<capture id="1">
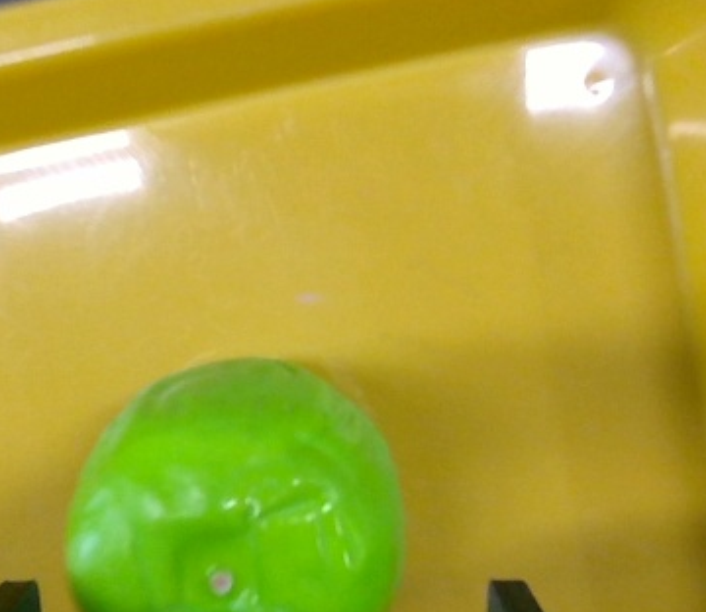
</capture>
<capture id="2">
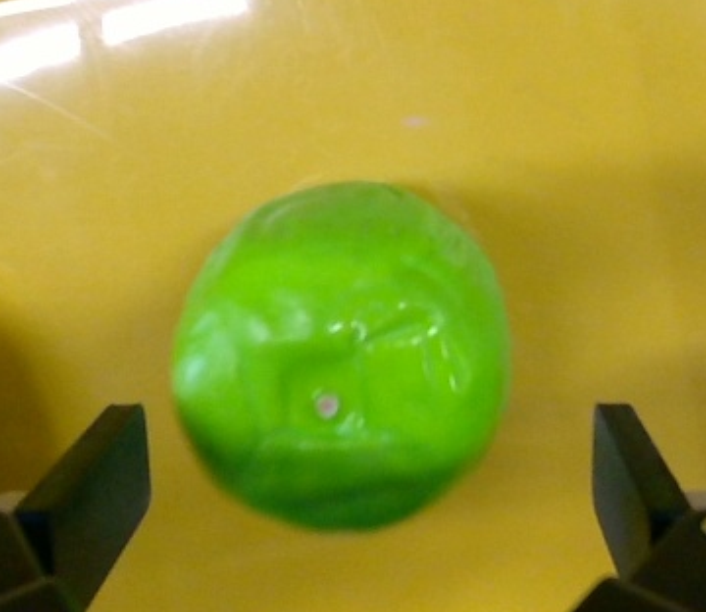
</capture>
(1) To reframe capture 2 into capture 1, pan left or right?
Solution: right
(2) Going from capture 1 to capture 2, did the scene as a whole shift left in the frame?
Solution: no
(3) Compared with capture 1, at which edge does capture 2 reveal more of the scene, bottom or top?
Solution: bottom
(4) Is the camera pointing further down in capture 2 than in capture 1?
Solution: yes
